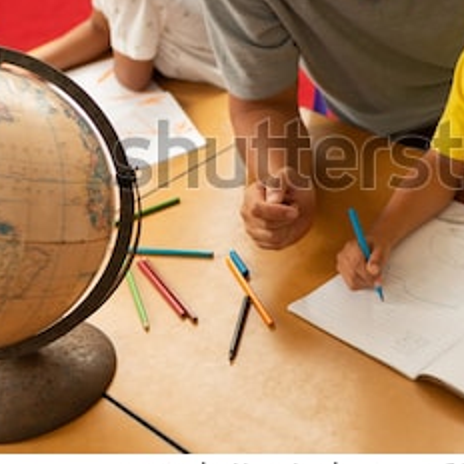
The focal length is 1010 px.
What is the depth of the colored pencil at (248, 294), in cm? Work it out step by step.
Opposite edges: (226, 256), (272, 328)
True size across the view ≈ 11.6 cm
Apparent size = √((272 − 226)² + (328 − 256)²) = 85 px
Depth = focal length × true size / apparent size = 1010 × 11.6 / 85 = 137.8 cm
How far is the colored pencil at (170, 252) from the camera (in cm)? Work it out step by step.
Opposite edges: (136, 250), (214, 255)
True size across the view ≈ 11.4 cm
Apparent size = √((214 − 136)² + (255 − 250)²) = 78 px
Depth = focal length × true size / apparent size = 1010 × 11.4 / 78 = 147.6 cm
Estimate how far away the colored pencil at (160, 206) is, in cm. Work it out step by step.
Opposite edges: (139, 214), (180, 199)
True size across the view ≈ 6.9 cm
Apparent size = √((180 − 139)² + (214 − 199)²) = 44 px
Depth = focal length × true size / apparent size = 1010 × 6.9 / 44 = 158.4 cm
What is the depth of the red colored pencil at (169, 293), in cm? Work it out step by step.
Opposite edges: (138, 259), (193, 324)
True size across the view ≈ 11.9 cm
Apparent size = √((193 − 138)² + (324 − 259)²) = 85 px
Depth = focal length × true size / apparent size = 1010 × 11.9 / 85 = 141.4 cm
